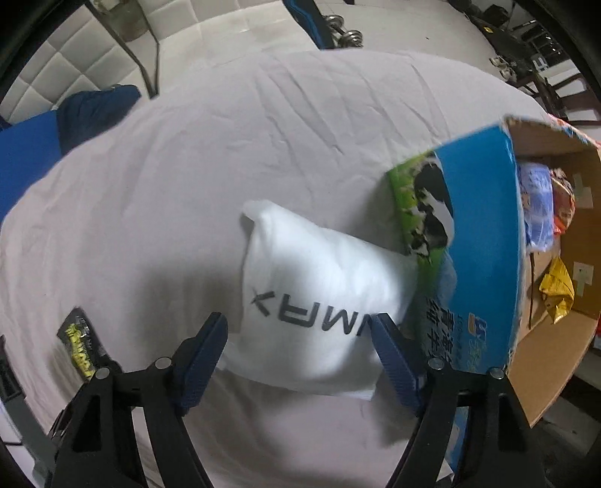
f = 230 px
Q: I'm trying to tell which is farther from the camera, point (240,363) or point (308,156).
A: Point (308,156).
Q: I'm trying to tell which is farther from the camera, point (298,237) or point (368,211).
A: Point (368,211).
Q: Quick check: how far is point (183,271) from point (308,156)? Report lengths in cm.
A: 11.3cm.
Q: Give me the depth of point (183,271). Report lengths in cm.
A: 14.3cm.
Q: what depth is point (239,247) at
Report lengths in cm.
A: 14.5cm.
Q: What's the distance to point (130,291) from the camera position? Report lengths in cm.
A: 13.9cm.
